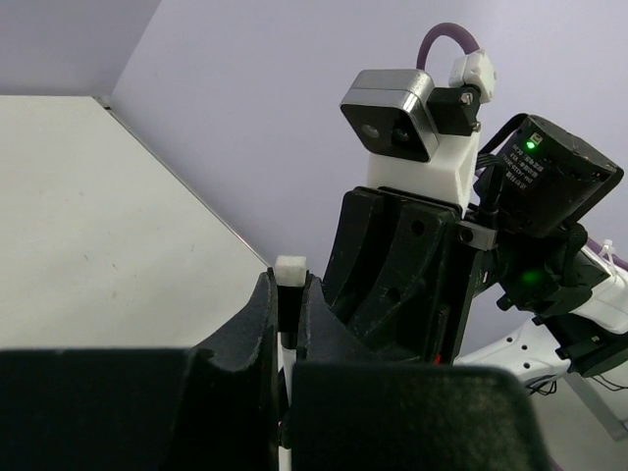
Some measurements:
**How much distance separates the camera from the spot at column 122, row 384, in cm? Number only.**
3.4

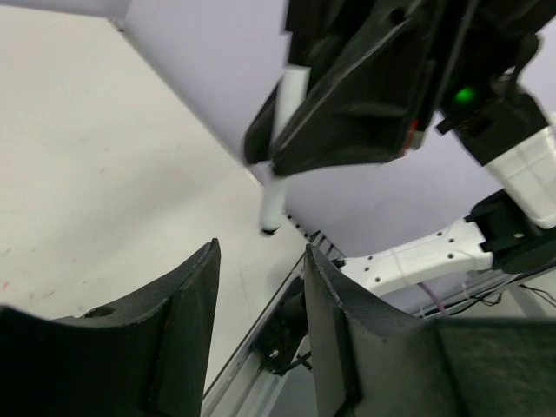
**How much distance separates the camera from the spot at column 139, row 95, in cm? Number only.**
69.5

